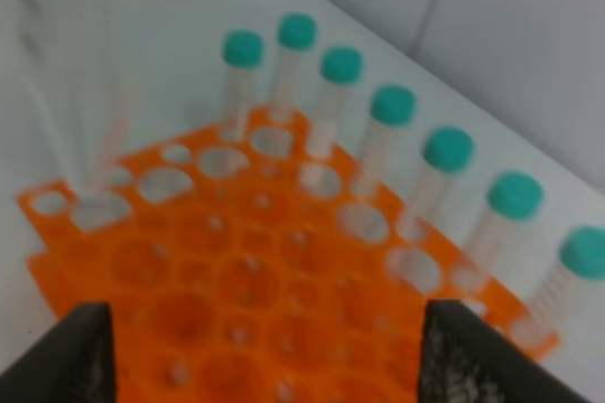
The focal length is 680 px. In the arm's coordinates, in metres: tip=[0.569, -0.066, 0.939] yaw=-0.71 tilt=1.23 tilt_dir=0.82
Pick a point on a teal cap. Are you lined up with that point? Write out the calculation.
Teal cap: at (584, 247)
Spot straight below the gripper: below the image
Offset right in the image ~ 0.147 m
Offset up in the image ~ 0.112 m
Image right, in the arm's axes = (cos(yaw), sin(yaw)) = (cos(-0.71), sin(-0.71)) = (0.758, -0.652)
Image up, in the arm's axes = (-sin(yaw), cos(yaw)) = (0.652, 0.758)
Move = offset right * image right + offset up * image up = 0.147 * (0.758, -0.652) + 0.112 * (0.652, 0.758) = (0.184, -0.011) m
Goal = tip + move = (0.569, -0.066) + (0.184, -0.011) = (0.753, -0.077) m
Distance to move = sqrt(0.184**2 + (-0.011)**2) = 0.184 m
Lined up (within 0.02 m)? 0.184 >= 0.02, so no
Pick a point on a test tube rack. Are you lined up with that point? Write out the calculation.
Test tube rack: at (267, 326)
Spot straight below the gripper: below the image
Offset right in the image ~ 0.030 m
Offset up in the image ~ 0.110 m
Image right, in the arm's axes = (cos(yaw), sin(yaw)) = (cos(-0.71), sin(-0.71)) = (0.758, -0.652)
Image up, in the arm's axes = (-sin(yaw), cos(yaw)) = (0.652, 0.758)
Move = offset right * image right + offset up * image up = 0.030 * (0.758, -0.652) + 0.110 * (0.652, 0.758) = (0.094, 0.064) m
Goal = tip + move = (0.569, -0.066) + (0.094, 0.064) = (0.663, -0.002) m
Distance to move = sqrt(0.094**2 + 0.064**2) = 0.114 m
Lined up (within 0.02 m)? 0.114 >= 0.02, so no
